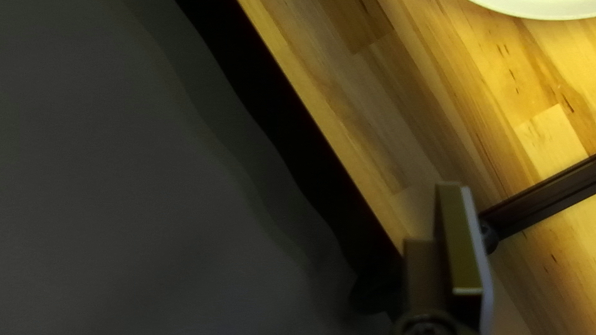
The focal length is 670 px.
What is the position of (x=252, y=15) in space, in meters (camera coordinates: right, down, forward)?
(-0.030, -0.105, 0.481)

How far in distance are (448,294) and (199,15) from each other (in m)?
0.560

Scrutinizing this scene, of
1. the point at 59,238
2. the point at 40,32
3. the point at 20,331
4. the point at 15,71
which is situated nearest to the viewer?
the point at 20,331

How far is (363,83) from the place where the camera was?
471mm

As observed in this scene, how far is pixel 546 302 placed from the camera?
1.565 feet

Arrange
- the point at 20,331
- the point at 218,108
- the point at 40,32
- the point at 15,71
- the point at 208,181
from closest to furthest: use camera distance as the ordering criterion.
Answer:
the point at 20,331
the point at 15,71
the point at 40,32
the point at 208,181
the point at 218,108

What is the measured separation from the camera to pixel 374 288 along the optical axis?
58.3 centimetres

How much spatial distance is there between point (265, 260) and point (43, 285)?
0.205 meters

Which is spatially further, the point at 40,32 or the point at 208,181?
the point at 208,181

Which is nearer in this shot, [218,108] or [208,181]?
[208,181]

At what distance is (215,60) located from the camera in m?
0.641

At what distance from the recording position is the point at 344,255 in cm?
64.5

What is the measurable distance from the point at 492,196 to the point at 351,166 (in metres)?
0.105

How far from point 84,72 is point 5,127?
96 mm

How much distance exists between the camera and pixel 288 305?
53.1 cm

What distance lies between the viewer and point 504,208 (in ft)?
1.522

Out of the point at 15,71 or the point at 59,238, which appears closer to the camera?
the point at 59,238

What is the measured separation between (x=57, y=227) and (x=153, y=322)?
0.078 m

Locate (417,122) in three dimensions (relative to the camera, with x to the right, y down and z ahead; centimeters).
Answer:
(8.4, -3.2, 46.7)

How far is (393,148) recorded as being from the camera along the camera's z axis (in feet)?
1.568

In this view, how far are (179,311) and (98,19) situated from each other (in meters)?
0.238

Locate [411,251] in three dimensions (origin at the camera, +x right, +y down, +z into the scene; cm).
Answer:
(2.2, 1.7, 12.9)

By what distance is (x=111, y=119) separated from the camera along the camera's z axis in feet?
1.596
